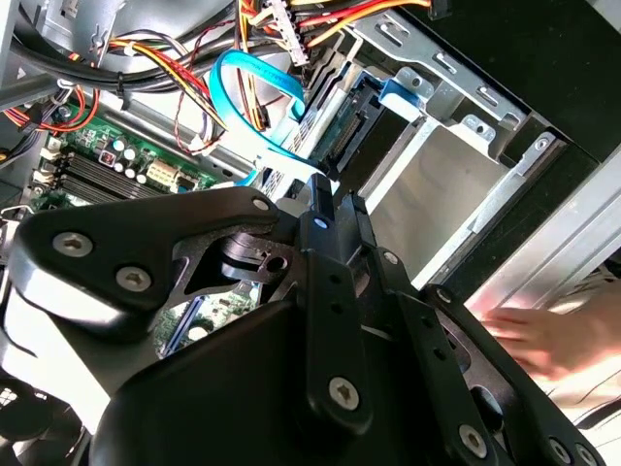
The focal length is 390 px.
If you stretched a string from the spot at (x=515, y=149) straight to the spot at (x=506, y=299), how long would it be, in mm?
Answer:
316
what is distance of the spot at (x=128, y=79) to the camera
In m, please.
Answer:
0.238
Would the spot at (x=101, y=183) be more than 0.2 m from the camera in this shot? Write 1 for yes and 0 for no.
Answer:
1
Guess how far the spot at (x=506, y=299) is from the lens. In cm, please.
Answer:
42.1
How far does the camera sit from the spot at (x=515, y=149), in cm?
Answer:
15.7
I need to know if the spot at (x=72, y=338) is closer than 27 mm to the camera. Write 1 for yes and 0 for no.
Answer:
0
